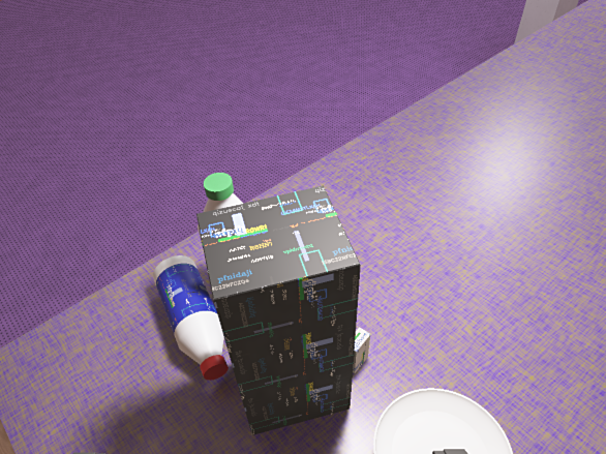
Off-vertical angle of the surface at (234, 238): 90 deg
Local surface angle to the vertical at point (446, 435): 90 deg
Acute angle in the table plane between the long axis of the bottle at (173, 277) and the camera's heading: 24 deg
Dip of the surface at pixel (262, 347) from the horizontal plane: 90 deg
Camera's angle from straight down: 44 deg
